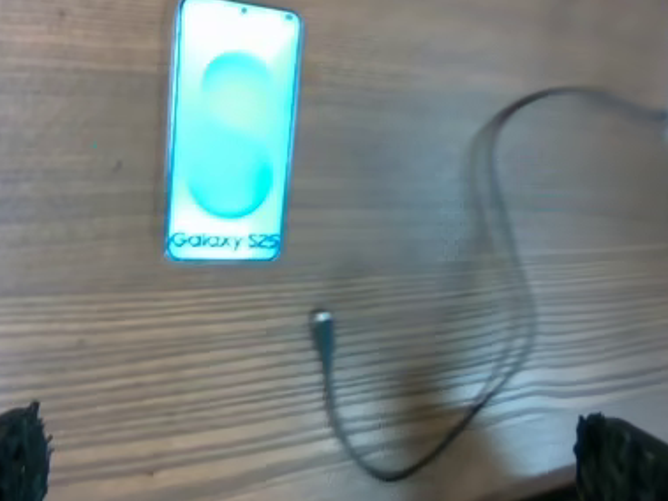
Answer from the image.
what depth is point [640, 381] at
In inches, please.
approximately 21.4 inches
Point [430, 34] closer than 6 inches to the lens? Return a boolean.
false
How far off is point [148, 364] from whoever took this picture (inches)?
approximately 13.4 inches
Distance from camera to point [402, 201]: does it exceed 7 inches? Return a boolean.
true
